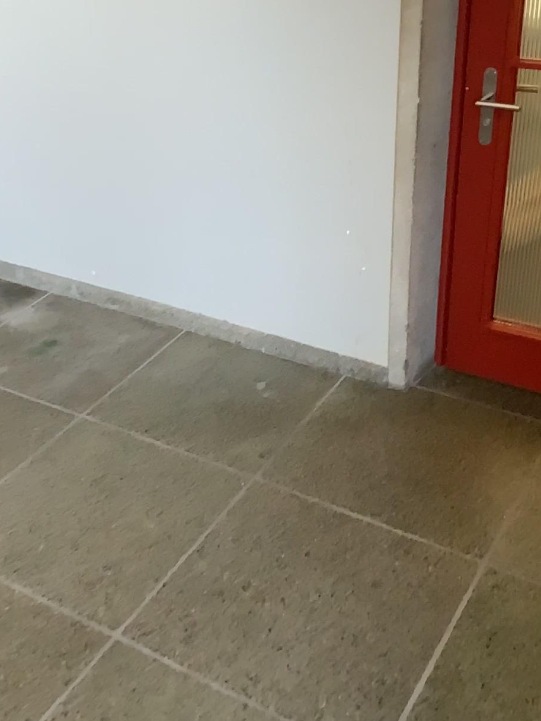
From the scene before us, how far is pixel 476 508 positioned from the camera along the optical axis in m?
2.76

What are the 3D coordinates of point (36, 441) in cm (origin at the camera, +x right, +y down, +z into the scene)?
(-77, 26, 310)

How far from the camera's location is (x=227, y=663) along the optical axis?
2335 millimetres

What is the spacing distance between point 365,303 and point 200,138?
2.62ft

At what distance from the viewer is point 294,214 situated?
10.4ft

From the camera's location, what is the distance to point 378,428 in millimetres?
3090

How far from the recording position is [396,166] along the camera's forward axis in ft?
9.22

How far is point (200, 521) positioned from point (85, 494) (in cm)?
38

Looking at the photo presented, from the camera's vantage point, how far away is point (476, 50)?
2.73m

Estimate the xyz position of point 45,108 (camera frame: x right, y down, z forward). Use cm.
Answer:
(-85, -95, 352)

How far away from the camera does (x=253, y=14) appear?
286 cm

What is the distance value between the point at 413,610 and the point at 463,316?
1.13 metres

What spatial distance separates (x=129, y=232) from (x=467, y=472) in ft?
5.21

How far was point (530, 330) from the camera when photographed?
3.12m

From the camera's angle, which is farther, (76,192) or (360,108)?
(76,192)

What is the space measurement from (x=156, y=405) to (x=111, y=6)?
1.36 meters

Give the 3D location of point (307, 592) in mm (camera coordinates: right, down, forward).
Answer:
(97, 607, 2518)

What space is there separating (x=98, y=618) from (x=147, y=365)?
3.84ft

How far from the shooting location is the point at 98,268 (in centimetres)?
380
